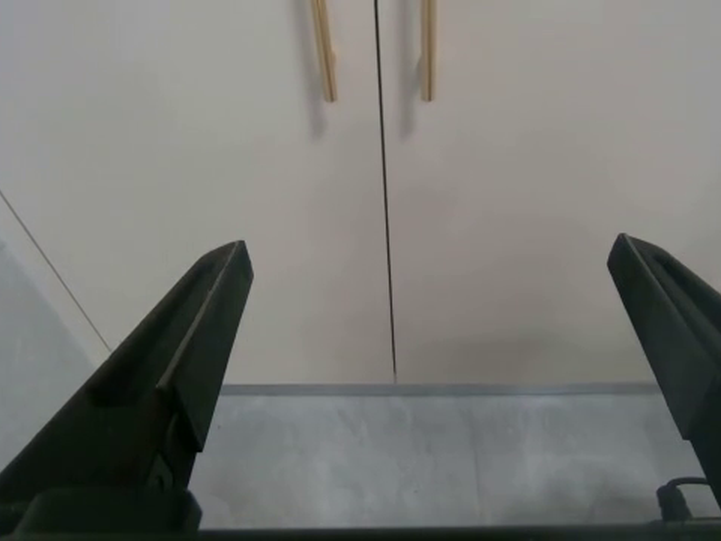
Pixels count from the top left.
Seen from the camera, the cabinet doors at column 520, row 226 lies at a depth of 45.4 centimeters.
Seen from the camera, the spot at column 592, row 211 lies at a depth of 43.8 centimeters.
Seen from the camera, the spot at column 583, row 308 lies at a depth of 52.5 centimeters.
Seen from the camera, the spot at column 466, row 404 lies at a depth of 71.3 centimeters.
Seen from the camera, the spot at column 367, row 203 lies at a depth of 44.5 centimeters.
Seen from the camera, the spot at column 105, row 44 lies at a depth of 37.2 centimeters.
